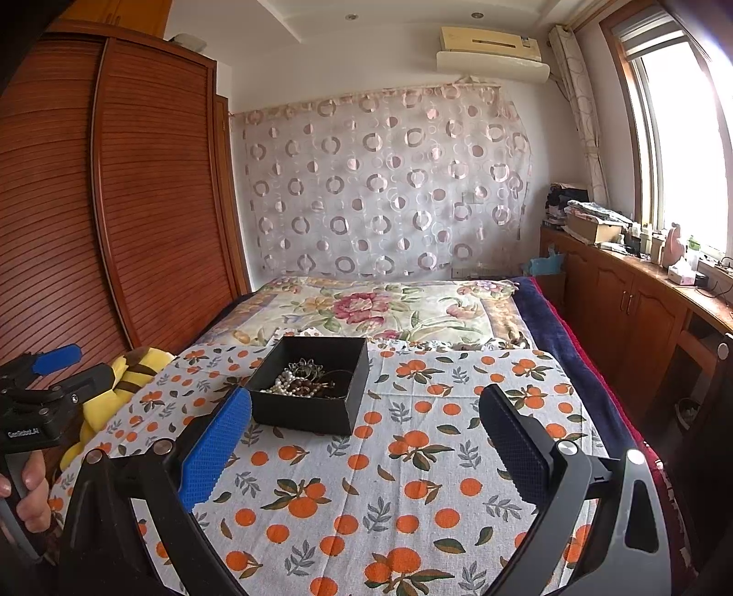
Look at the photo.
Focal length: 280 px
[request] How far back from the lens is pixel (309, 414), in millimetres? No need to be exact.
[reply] 286 mm
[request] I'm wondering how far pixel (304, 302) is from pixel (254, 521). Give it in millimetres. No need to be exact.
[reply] 1194 mm
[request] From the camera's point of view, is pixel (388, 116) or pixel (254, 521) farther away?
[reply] pixel (388, 116)
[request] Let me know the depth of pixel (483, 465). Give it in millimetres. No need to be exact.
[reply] 233 mm
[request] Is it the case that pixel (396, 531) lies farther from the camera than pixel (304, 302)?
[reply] no
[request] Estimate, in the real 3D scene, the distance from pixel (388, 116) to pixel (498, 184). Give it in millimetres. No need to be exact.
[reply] 965 mm
